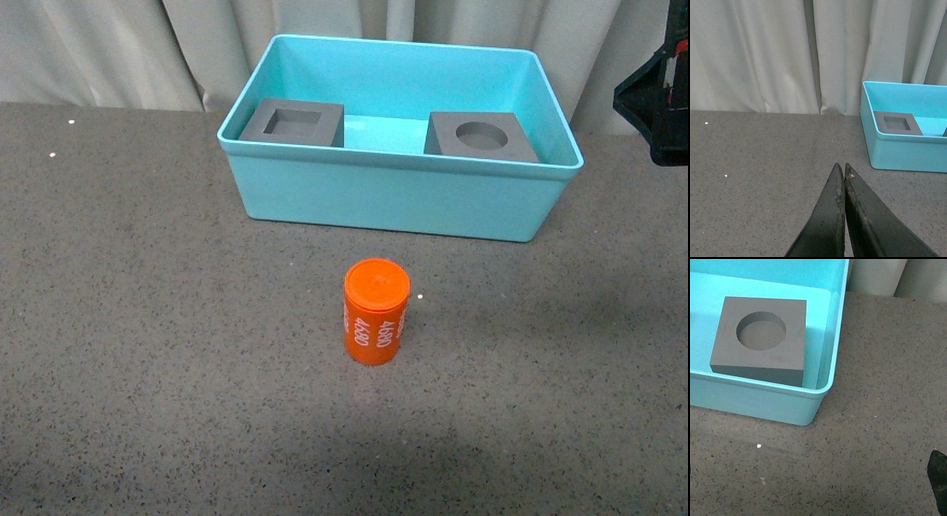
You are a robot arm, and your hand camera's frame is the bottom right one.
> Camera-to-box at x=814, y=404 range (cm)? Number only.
26.6
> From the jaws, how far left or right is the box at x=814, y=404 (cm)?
right by 2.4
